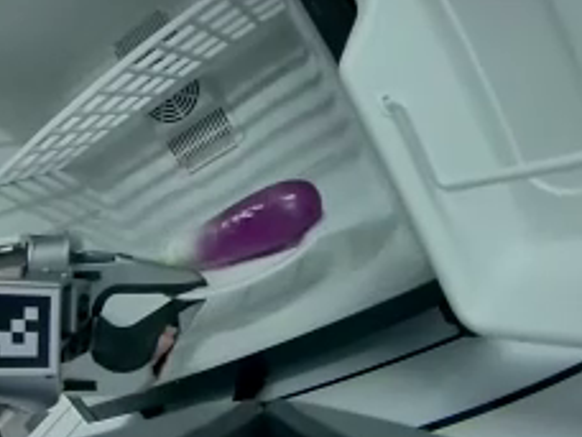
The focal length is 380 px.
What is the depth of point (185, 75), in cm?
42.9
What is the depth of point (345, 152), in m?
0.460
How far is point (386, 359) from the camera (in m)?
0.276
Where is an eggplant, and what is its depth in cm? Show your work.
Position in the image: (261, 221)
Edges: (193, 260), (321, 196)
Apparent size = sqrt((321 - 193)^2 + (260 - 196)^2) = 143 px
Real size ≈ 12.2 cm
Depth = focal length * real size / apparent size = 380 * 12.2 / 143 = 32.4 cm
